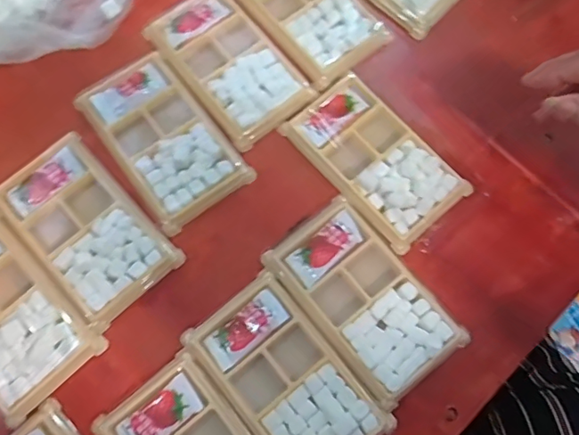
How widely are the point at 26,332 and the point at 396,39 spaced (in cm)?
36.6

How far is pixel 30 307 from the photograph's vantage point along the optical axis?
0.359 meters

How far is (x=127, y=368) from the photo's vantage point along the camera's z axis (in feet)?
1.177

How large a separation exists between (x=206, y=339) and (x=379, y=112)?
0.218 metres

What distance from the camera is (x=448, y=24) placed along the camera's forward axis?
0.440 metres

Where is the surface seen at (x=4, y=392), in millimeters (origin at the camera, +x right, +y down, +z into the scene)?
(-191, 117, 344)

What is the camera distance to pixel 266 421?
13.48 inches

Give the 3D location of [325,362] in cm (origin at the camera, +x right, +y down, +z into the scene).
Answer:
(2.5, 10.0, 35.5)

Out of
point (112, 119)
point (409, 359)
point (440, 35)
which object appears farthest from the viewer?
point (440, 35)

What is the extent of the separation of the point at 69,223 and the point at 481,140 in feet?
1.070

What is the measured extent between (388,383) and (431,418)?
4.0 centimetres

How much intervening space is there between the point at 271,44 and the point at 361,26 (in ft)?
0.250

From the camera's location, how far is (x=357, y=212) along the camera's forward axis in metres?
0.392

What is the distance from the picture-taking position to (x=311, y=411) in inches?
13.60

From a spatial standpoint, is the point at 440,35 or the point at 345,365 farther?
the point at 440,35

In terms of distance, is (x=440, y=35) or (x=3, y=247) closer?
(x=3, y=247)

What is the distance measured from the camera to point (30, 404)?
348 millimetres

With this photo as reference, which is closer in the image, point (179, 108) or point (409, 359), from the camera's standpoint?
point (409, 359)

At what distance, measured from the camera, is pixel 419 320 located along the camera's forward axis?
0.363 m

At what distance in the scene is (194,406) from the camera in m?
0.343

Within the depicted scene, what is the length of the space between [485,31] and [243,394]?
1.180ft

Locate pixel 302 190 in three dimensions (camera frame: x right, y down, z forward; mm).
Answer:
(10, -21, 402)

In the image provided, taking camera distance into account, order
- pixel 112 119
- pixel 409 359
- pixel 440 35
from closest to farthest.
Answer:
1. pixel 409 359
2. pixel 112 119
3. pixel 440 35
